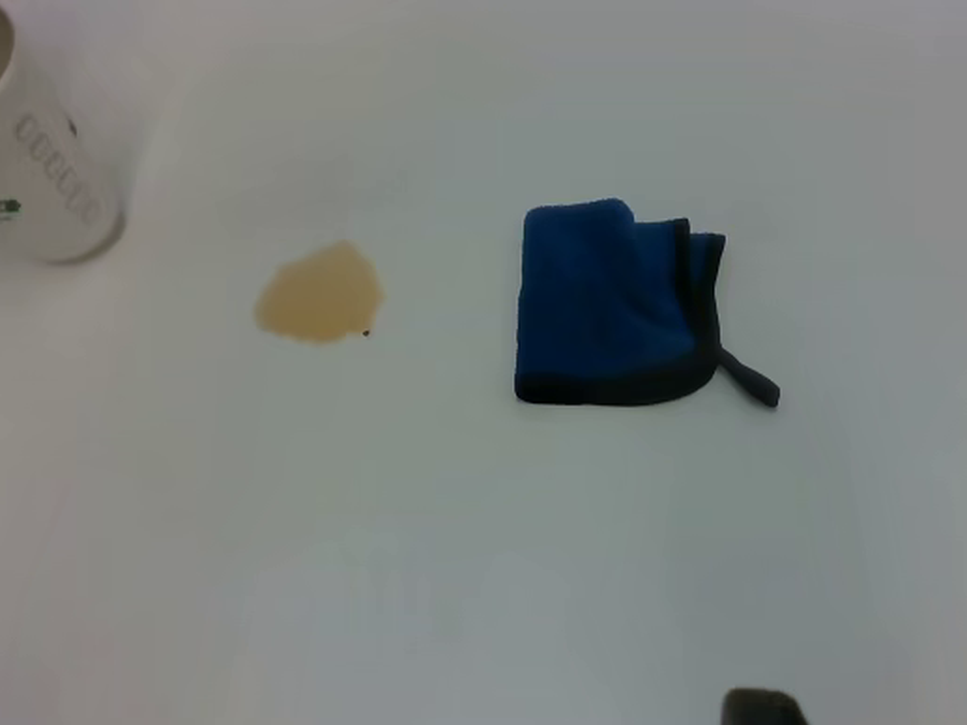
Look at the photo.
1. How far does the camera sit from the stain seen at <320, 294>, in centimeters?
61.5
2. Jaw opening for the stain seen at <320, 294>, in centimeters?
6.7
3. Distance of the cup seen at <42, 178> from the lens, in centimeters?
57.5
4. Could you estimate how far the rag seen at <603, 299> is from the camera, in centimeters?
59.3
